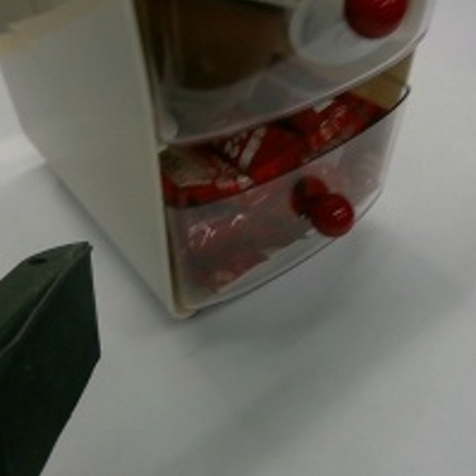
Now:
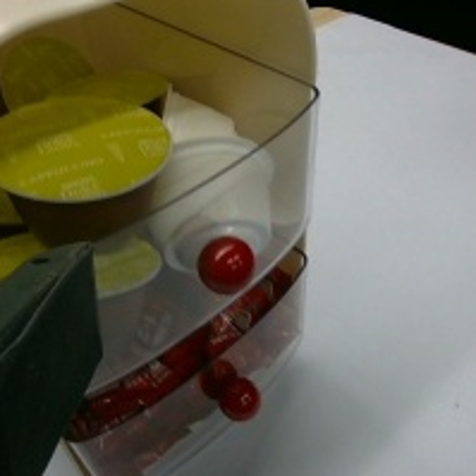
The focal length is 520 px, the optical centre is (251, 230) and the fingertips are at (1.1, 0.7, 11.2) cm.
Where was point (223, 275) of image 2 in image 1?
[370, 12]
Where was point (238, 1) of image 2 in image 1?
out of view
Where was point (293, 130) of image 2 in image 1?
out of view
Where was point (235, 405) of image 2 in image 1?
[328, 219]
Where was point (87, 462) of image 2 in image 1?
[176, 246]
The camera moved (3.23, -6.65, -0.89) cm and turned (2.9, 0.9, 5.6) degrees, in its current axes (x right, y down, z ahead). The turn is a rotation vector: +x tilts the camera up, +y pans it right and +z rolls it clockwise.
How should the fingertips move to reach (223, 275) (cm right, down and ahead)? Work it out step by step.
Same point in image 1: (370, 12)
Lens distortion: small
With the camera's turn undone = (370, 12) rotated by (-2.9, -0.9, -5.6) degrees = (339, 33)
Disparity in y = 33 - 275 = -242 px
Pixels from centre = 33 - 230 = -197 px
Depth = (focal length * move down - pixels from centre * move ahead) / disparity = (520 * (-6.65) - (-197) * (-0.89)) / (-242) = (-3458 - 175.33) / (-242) = -3633.33 / (-242) = 15.0 cm
Right of the camera = (x - centre x) * depth / focal length = (223 - 251) * 15.0 / 520 = -0.8 cm
Down from the camera = (y - centre y) * depth / focal length = (275 - 230) * 15.0 / 520 = 1.3 cm
From the fingertips = (right, down, depth) - fingertips = (-0.8, 1.3, 15.0) - (1.1, 0.7, 11.2) = (-1.9, 0.6, 3.8) cm
Would the fingertips close on that exact spot? no
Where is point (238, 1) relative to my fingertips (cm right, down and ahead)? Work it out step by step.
Same point in image 1: out of view, so can't triangulate
Estimated depth: about 16.7 cm
Right of the camera = (x - centre x) * depth / focal length = (238 - 251) * 16.7 / 520 = -0.4 cm
Down from the camera = (y - centre y) * depth / focal length = (1 - 230) * 16.7 / 520 = -7.4 cm
From the fingertips = (right, down, depth) - fingertips = (-0.4, -7.4, 16.7) - (1.1, 0.7, 11.2) = (-1.5, -8.1, 5.5) cm
Would the fingertips close on that exact spot? no
